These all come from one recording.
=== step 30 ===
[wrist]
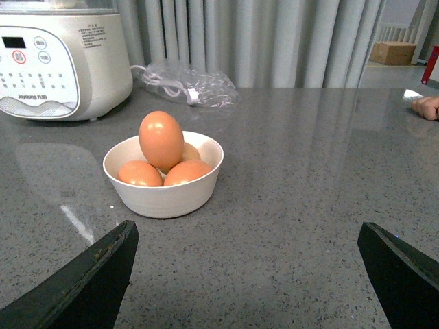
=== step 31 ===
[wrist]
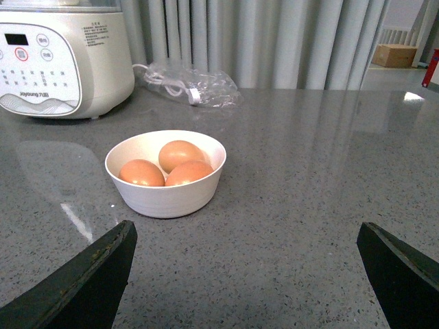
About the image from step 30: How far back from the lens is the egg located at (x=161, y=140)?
About 252 millimetres.
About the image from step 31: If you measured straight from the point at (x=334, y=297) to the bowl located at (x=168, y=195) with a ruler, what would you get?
About 148 millimetres.
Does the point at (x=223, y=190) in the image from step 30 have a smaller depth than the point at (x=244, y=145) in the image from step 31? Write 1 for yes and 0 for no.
1
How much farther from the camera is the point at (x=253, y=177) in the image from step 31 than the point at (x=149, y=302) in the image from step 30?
136 millimetres.
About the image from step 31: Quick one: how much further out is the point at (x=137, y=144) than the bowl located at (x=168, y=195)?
About 75 millimetres.
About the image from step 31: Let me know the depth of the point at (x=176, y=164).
About 289 millimetres.
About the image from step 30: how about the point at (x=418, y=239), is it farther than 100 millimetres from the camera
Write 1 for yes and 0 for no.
1
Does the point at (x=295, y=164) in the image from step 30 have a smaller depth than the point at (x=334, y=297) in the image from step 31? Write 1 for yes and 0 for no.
0
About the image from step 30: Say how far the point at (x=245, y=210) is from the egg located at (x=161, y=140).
About 106 millimetres.
